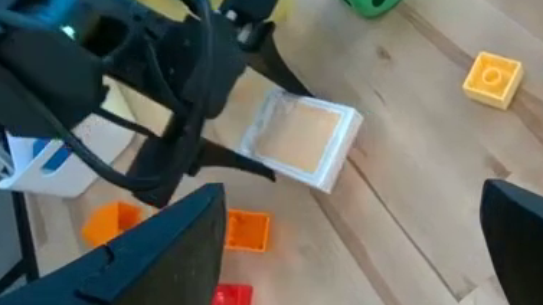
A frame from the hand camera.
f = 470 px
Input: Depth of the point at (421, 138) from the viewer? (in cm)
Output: roughly 36.4cm
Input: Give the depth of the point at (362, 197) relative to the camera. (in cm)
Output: roughly 37.7cm
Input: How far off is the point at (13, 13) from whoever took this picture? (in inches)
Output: roughly 9.4in
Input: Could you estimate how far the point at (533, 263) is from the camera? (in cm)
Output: roughly 8.2cm
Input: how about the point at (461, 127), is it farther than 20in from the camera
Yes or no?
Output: no
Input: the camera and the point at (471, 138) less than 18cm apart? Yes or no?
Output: no
